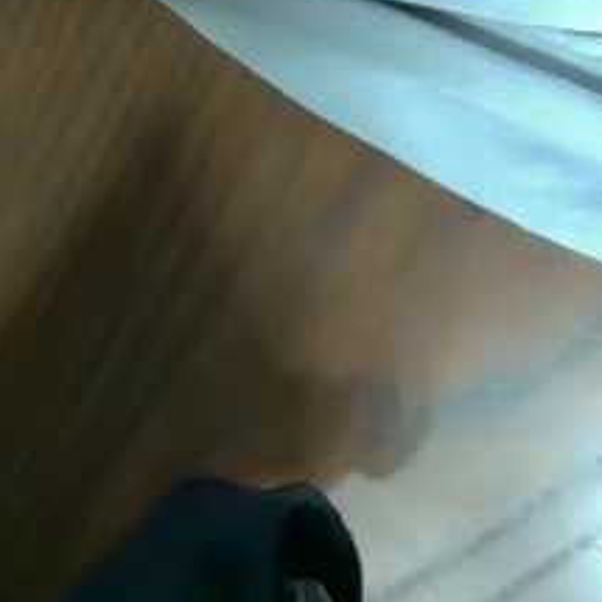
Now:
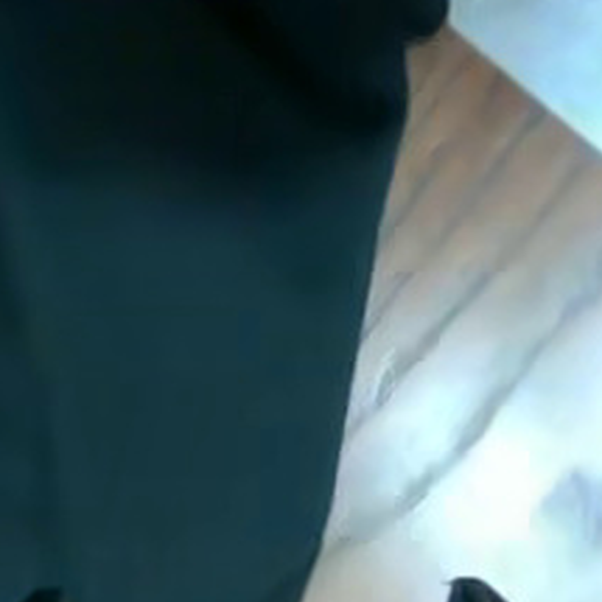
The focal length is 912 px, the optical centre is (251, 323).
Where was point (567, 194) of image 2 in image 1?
[305, 151]
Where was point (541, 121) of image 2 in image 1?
[279, 100]
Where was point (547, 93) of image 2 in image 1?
[275, 77]
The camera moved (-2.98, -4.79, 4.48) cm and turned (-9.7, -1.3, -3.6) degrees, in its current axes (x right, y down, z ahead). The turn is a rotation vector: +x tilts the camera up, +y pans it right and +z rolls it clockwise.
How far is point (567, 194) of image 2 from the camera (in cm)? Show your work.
In image 1: (305, 151)
Lens distortion: small
With the camera's turn undone = (305, 151) rotated by (9.7, 1.3, 3.6) degrees = (345, -11)
Disparity in x = 345 - 567 = -222 px
Pixels from centre = 345 - 251 = 94 px
Depth = (focal length × move right - pixels from centre × move ahead) / disparity = (912 × (-2.98) - 94 × 4.48) / (-222) = (-2717.76 - 421.12) / (-222) = -3138.88 / (-222) = 14.1 cm
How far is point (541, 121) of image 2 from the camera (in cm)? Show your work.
In image 1: (279, 100)
Lens distortion: small
With the camera's turn undone = (279, 100) rotated by (9.7, 1.3, 3.6) degrees = (322, -70)
Disparity in x = 322 - 541 = -219 px
Pixels from centre = 322 - 251 = 71 px
Depth = (focal length × move right - pixels from centre × move ahead) / disparity = (912 × (-2.98) - 71 × 4.48) / (-219) = (-2717.76 - 318.08) / (-219) = -3035.84 / (-219) = 13.9 cm
